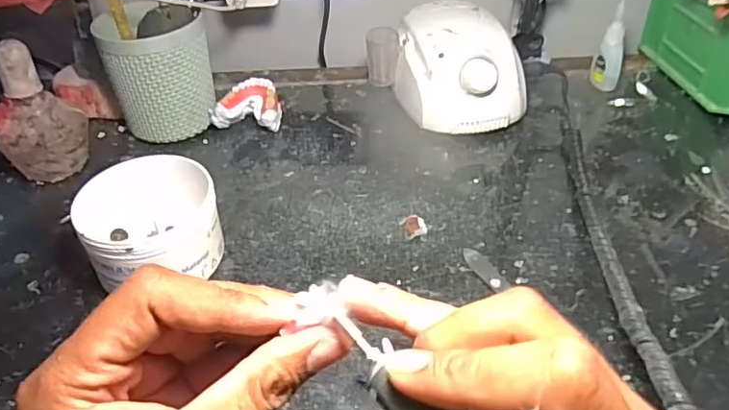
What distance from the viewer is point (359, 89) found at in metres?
0.596

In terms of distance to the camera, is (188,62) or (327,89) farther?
(327,89)

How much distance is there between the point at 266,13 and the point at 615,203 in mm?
405

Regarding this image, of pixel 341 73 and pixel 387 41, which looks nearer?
pixel 387 41

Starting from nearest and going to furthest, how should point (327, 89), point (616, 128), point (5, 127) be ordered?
1. point (5, 127)
2. point (616, 128)
3. point (327, 89)

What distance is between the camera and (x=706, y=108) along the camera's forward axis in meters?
0.547

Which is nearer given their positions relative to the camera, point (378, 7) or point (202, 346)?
point (202, 346)

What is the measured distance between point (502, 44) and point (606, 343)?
0.893 ft

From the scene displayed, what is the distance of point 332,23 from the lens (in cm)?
62.1

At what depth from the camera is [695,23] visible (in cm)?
55.6

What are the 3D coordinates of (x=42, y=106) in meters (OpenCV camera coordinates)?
(-0.270, -0.083, 0.458)

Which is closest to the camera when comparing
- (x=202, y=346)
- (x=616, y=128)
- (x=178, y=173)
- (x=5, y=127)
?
(x=202, y=346)

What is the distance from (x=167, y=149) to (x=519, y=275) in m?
0.327

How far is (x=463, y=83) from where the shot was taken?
50.2 cm

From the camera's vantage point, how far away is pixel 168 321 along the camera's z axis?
178 mm

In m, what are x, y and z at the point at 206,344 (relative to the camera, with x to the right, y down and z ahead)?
(-0.061, 0.053, 0.218)

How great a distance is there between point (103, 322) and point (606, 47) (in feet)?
1.750

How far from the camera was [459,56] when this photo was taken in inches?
19.70

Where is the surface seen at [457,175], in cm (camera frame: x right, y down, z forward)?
(7.7, -2.5, 48.4)

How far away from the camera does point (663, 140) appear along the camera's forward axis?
516 mm

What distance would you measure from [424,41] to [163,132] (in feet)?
0.830

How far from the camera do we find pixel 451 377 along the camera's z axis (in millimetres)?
152

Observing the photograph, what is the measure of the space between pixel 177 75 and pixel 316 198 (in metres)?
0.166
